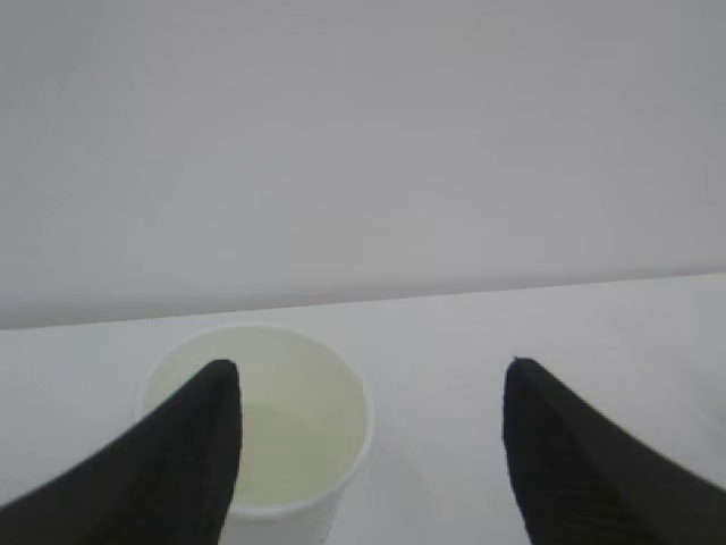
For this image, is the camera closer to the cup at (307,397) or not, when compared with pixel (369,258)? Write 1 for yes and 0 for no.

1

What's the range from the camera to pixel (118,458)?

about 8cm

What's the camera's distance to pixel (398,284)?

about 52cm

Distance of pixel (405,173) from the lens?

about 46cm

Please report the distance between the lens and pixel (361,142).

about 43cm

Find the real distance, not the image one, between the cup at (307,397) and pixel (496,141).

about 31cm

